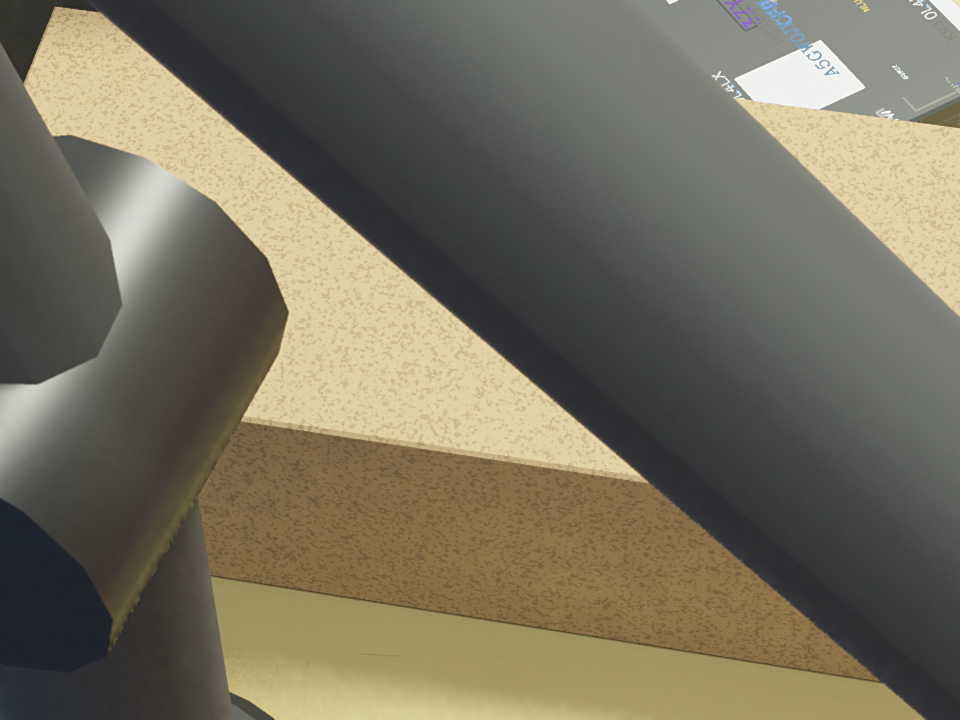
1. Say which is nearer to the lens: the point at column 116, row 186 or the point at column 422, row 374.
The point at column 116, row 186
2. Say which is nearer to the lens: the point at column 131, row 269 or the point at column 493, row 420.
The point at column 131, row 269
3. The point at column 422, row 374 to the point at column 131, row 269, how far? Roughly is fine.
Roughly 16 centimeters
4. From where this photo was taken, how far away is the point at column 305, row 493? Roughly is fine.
Roughly 51 centimeters
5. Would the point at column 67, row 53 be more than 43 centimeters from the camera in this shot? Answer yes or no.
Yes
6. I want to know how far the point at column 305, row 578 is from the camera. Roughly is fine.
Roughly 54 centimeters
